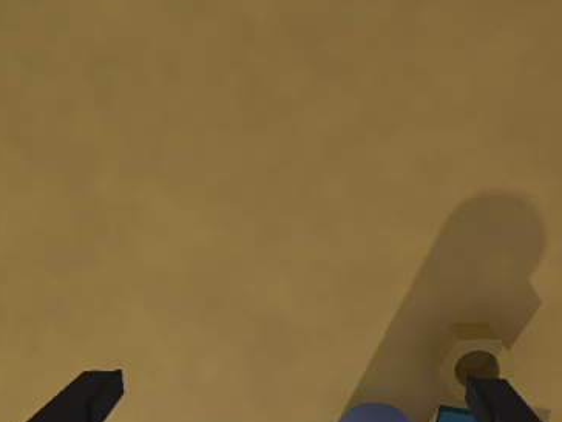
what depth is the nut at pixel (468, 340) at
0.215 meters from the camera.

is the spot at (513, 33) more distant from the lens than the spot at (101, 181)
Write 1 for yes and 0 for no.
0

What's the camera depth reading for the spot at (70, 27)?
Roughly 0.226 meters.

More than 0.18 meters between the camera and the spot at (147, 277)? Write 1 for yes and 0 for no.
1

